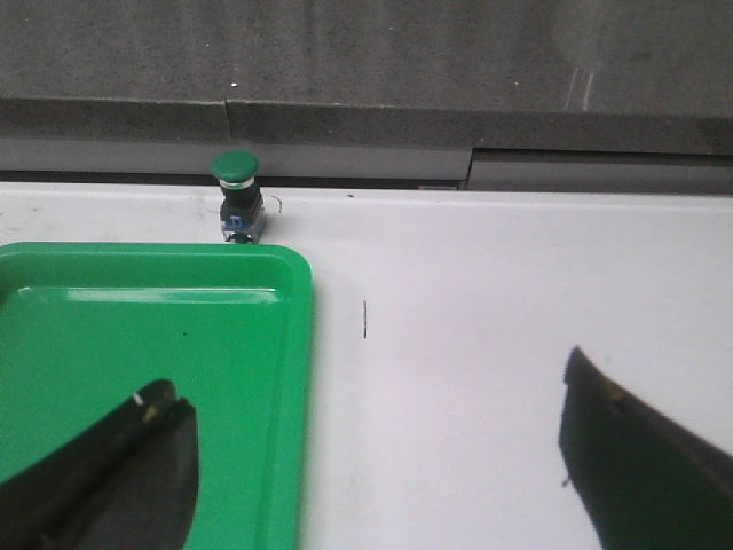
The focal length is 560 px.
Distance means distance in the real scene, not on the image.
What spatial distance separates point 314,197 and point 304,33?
0.590ft

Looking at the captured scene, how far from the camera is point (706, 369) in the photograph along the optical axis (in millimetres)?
419

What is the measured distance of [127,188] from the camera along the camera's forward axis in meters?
0.550

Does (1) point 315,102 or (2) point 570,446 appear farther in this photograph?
(1) point 315,102

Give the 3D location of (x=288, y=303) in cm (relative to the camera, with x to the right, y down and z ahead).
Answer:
(-5.8, 3.2, 43.9)

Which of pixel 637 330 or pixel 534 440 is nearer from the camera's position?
pixel 534 440

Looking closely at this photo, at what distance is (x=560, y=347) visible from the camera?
42.9cm

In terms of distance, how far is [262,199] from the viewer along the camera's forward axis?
504 millimetres

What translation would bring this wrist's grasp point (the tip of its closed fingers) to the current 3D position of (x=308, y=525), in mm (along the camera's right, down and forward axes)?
(-35, 122, 216)

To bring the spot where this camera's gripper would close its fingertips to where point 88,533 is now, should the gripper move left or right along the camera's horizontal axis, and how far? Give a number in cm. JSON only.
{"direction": "left", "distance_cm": 4.0}

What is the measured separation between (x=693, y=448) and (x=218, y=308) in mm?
396

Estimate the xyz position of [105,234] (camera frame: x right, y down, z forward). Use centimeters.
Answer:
(-22.8, -2.4, 50.3)

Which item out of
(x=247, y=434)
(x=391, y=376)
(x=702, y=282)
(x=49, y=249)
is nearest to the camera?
(x=247, y=434)

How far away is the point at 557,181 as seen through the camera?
22.21 inches

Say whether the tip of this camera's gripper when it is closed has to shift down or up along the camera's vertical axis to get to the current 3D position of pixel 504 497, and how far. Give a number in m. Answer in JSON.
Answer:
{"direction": "down", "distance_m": 0.112}

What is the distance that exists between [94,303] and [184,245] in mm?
81

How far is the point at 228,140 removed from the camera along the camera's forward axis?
1.691 ft

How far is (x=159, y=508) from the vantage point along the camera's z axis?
0.330 feet

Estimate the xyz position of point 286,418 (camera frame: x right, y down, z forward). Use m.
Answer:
(-0.047, 0.097, 0.348)

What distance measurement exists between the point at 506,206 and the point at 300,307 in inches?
9.66

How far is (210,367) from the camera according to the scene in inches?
15.90

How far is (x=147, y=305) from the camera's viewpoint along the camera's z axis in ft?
1.452

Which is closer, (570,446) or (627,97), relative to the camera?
(570,446)

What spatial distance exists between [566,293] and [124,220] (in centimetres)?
39.5

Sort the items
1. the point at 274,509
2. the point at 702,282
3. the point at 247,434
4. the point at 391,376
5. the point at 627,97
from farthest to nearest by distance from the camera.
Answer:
the point at 627,97 > the point at 702,282 > the point at 391,376 > the point at 247,434 > the point at 274,509

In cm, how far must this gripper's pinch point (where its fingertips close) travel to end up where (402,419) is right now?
27.7

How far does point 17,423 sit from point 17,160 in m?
0.287
